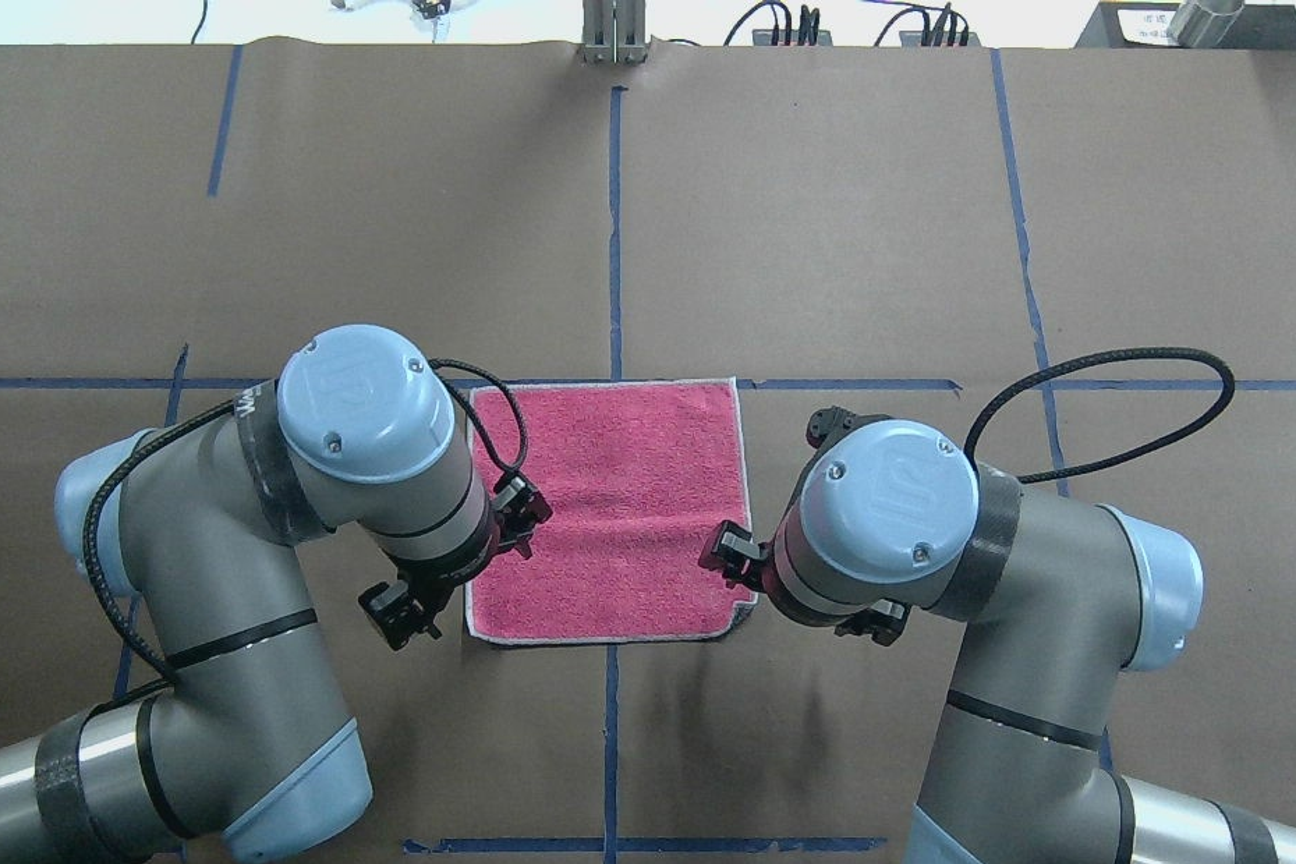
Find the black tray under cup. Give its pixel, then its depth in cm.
(1114, 25), 110.4 cm
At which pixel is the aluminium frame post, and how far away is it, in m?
(612, 31), 0.989 m
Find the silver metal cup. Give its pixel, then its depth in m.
(1197, 24), 1.075 m
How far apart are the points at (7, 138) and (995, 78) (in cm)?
101.8
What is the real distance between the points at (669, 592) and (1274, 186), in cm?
75.0
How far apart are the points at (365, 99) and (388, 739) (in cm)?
66.0
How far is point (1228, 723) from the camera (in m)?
0.794
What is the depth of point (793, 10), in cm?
113.8
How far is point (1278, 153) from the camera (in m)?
0.988
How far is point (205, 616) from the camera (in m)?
0.468
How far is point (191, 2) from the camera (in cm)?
119.7
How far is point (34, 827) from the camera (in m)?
0.454
